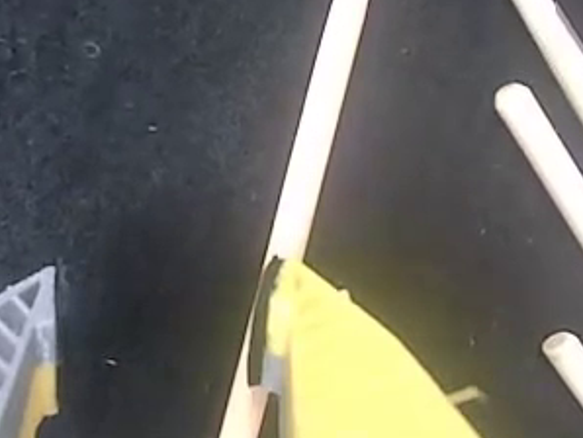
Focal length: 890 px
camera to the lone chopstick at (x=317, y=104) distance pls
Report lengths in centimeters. 14.4
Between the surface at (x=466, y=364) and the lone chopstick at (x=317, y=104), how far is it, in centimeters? 5.0
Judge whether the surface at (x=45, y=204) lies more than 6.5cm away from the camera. yep
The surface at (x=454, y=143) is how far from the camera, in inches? 5.9
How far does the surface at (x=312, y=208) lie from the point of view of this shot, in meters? 0.145
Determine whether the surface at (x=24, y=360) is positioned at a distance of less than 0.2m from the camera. yep
